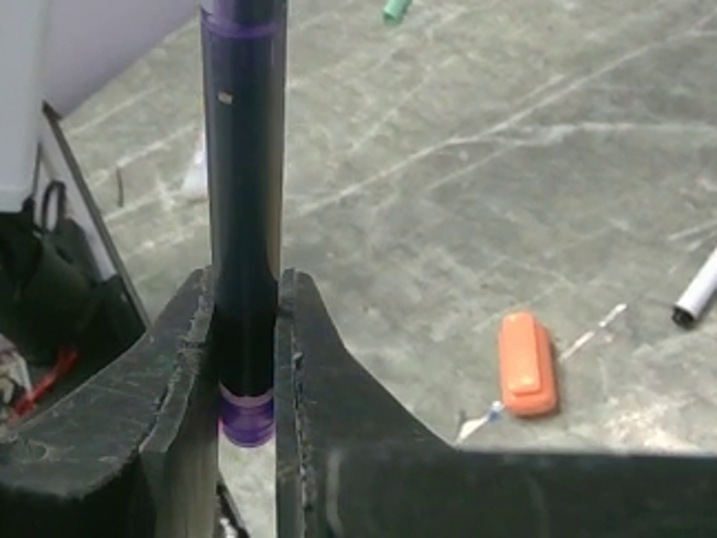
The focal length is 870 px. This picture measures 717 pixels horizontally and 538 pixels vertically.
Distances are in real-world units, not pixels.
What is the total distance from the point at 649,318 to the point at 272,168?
1.114ft

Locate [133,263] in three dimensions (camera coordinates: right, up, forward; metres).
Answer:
(-0.157, 0.004, 0.596)

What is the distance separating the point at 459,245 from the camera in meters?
0.48

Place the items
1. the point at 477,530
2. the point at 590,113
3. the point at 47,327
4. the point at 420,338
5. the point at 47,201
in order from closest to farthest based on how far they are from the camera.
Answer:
the point at 477,530, the point at 420,338, the point at 590,113, the point at 47,327, the point at 47,201

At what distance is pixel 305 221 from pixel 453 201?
98 mm

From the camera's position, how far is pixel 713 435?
14.63 inches

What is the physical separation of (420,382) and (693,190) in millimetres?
165

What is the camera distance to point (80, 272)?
56.9cm

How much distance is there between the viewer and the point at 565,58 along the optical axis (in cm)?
52.9

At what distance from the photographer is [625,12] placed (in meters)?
0.53

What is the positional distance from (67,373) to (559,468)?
554mm

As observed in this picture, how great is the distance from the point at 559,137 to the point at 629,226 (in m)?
0.08

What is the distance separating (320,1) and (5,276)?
34.6 cm

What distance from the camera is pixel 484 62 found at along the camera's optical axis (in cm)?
55.9

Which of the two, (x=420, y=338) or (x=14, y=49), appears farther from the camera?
(x=420, y=338)

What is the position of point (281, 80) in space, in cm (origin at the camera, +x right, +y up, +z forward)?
(-0.9, 2.2, 9.8)

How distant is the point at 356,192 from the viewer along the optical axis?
21.29 inches

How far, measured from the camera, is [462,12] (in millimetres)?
599

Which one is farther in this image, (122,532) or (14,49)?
(14,49)

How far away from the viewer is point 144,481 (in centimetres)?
6.3

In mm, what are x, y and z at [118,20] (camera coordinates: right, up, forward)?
(-222, 229, 768)

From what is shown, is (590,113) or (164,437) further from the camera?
(590,113)

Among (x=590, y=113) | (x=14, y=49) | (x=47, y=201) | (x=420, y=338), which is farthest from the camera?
(x=47, y=201)
